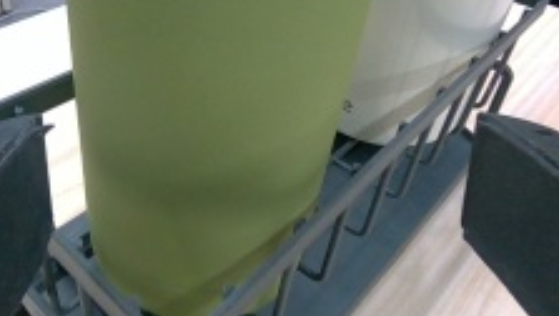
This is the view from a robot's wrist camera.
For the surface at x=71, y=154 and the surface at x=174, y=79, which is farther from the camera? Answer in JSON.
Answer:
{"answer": "surface at x=71, y=154"}
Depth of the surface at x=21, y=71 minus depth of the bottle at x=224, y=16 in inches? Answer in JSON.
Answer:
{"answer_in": 9.4}
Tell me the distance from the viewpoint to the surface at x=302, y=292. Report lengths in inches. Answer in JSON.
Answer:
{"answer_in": 8.6}
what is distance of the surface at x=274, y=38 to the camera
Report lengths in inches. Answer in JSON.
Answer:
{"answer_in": 3.9}
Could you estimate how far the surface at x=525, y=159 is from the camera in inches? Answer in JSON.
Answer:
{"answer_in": 3.4}
